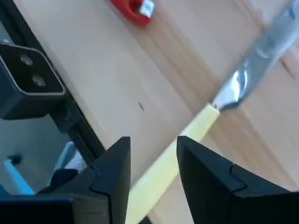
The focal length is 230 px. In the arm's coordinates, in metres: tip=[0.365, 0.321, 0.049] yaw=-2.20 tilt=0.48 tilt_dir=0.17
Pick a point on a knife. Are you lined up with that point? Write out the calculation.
Knife: pixel (243, 89)
Where the gripper would land: (178, 133)
Offset right in the image ≈ 0.040 m
Offset up in the image ≈ 0.029 m
Image right, in the arm's axes = (cos(yaw), sin(yaw)) = (cos(-2.20), sin(-2.20)) = (-0.589, -0.808)
Image up, in the arm's axes = (-sin(yaw), cos(yaw)) = (0.808, -0.589)
Move = offset right * image right + offset up * image up = 0.040 * (-0.589, -0.808) + 0.029 * (0.808, -0.589) = (0.000, -0.049) m
Target = tip + move = (0.365, 0.321) + (0.000, -0.049) = (0.365, 0.272) m
Length of the move = sqrt(0.000^2 + (-0.049)^2) = 0.049 m
Lined up (within 0.02 m)? 0.049 >= 0.02, so no
